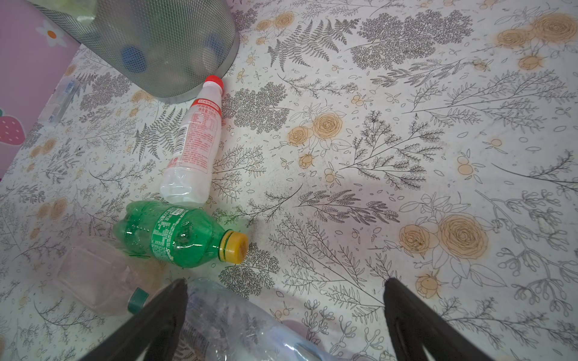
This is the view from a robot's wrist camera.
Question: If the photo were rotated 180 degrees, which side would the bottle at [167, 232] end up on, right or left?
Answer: right

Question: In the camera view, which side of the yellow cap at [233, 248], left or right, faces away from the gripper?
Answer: left

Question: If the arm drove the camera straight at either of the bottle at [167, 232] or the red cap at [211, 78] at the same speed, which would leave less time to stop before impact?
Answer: the bottle

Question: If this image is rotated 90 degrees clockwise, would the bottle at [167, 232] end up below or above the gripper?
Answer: above

